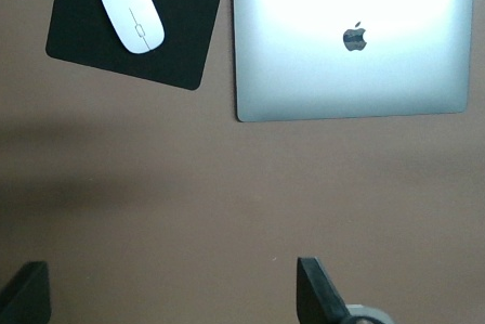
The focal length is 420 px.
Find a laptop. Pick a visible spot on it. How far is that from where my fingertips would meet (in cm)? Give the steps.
Where the fingertips would meet: at (175, 268), depth ≈ 16.4 cm
Laptop: at (357, 34), depth ≈ 53.4 cm
Forward = object depth − fingertip depth = 53.4 − 16.4 = 37.0 cm
Right of the fingertips ≈ 21.0 cm
Down from the fingertips ≈ -15.9 cm
Total distance = √(forward² + right² + down²) = √(37.0² + 21.0² + (-15.9)²) = 45.4 cm
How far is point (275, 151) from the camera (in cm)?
56.7
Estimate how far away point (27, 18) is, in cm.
53.9
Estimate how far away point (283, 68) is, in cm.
54.2
